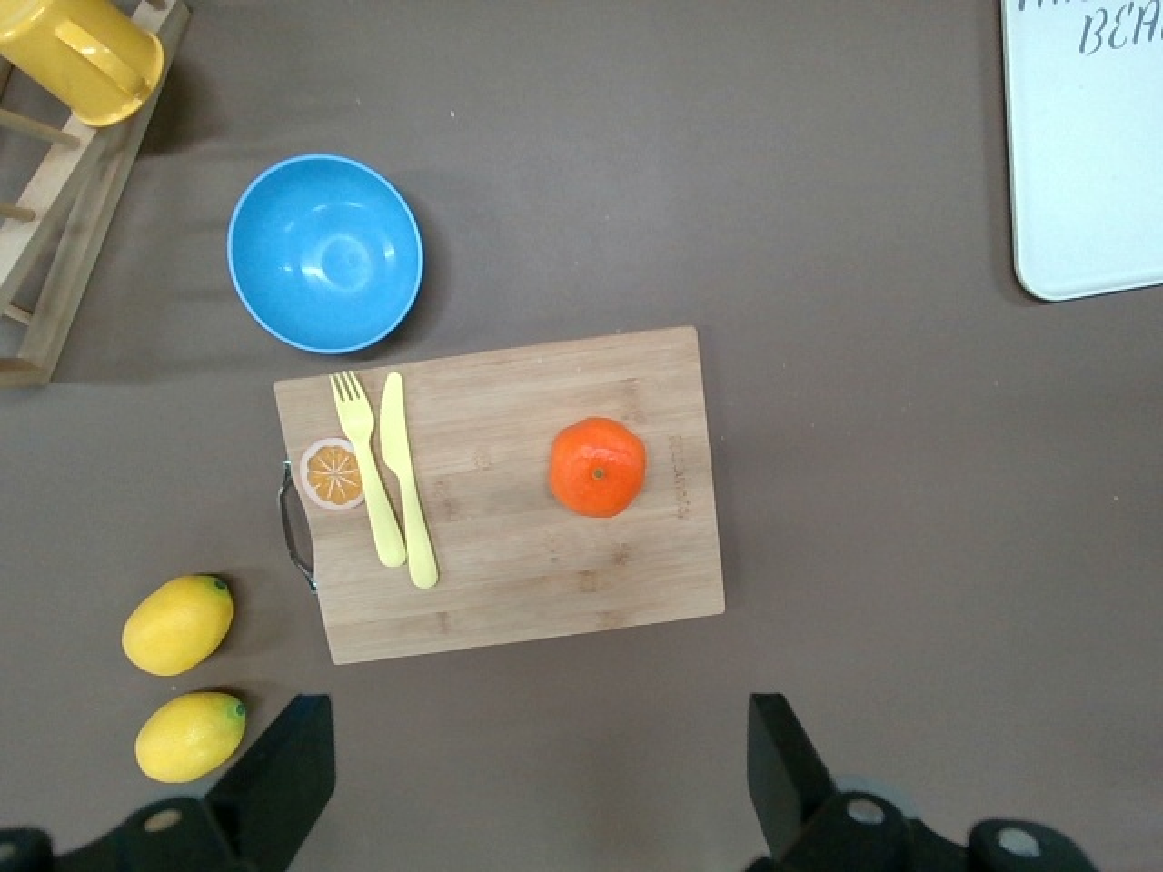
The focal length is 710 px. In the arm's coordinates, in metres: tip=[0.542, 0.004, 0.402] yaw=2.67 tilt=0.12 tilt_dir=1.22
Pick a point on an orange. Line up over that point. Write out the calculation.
Orange: at (595, 455)
Spot straight below the gripper: (566, 429)
Gap right in the image ≈ 0.021 m
Gap up in the image ≈ -0.014 m
Image right, in the arm's axes = (cos(yaw), sin(yaw)) = (cos(2.67), sin(2.67)) = (-0.891, 0.454)
Image up, in the arm's axes = (-sin(yaw), cos(yaw)) = (-0.454, -0.891)
Move = gap right × image right + gap up × image up = 0.021 × (-0.891, 0.454) + (-0.014) × (-0.454, -0.891) = (-0.012, 0.022) m
Target = tip + move = (0.542, 0.004) + (-0.012, 0.022) = (0.530, 0.026) m
Length of the move = √((-0.012)² + 0.022²) = 0.025 m
Already lined up (within 0.02 m)? 0.025 ≥ 0.02, so no
